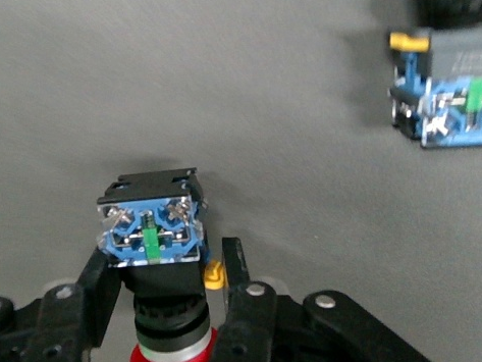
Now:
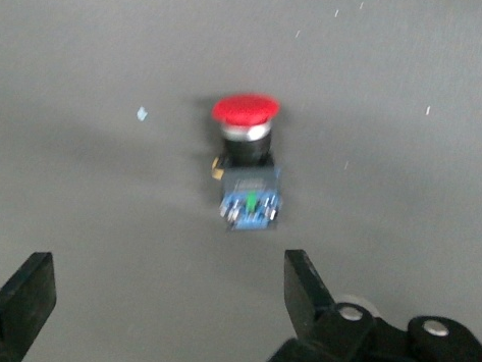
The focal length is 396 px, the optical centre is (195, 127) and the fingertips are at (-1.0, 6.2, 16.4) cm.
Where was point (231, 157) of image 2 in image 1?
[430, 19]
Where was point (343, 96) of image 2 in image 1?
out of view
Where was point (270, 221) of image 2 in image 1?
out of view
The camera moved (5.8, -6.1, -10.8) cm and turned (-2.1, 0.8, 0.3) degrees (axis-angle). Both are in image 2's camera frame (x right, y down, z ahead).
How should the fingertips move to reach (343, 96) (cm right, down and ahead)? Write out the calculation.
Same point in image 1: out of view, so can't triangulate
Depth ≈ 24.5 cm
Right of the camera = (x − centre x) × depth / focal length = (343 − 195) × 24.5 / 396 = 9.2 cm
Down from the camera = (y − centre y) × depth / focal length = (96 − 127) × 24.5 / 396 = -1.9 cm
Offset = (right, down, depth) − fingertips = (9.2, -1.9, 24.5) − (-1.0, 6.2, 16.4) = (10.2, -8.1, 8.1) cm
Is that point where the fingertips would close? no
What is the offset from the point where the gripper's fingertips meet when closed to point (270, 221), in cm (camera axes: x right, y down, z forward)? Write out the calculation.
Same point in image 1: out of view, so can't triangulate
Depth ≈ 24.4 cm
Right of the camera = (x − centre x) × depth / focal length = (270 − 195) × 24.4 / 396 = 4.6 cm
Down from the camera = (y − centre y) × depth / focal length = (221 − 127) × 24.4 / 396 = 5.8 cm
Offset = (right, down, depth) − fingertips = (4.6, 5.8, 24.4) − (-1.0, 6.2, 16.4) = (5.6, -0.4, 8.0) cm
Is that point where the fingertips would close? no
